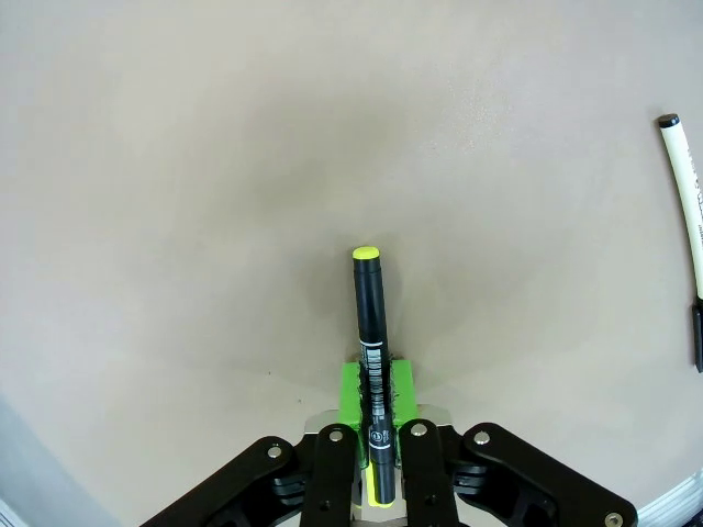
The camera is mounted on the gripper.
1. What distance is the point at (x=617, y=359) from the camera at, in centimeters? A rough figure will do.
roughly 15 centimeters
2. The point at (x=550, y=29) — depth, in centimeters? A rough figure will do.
roughly 11 centimeters
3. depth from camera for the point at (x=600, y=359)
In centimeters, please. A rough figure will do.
roughly 15 centimeters
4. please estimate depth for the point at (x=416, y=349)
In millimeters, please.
roughly 156 millimeters
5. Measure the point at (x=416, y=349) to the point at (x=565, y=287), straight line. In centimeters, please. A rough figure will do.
roughly 7 centimeters
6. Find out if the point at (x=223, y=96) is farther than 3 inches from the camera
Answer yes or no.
yes
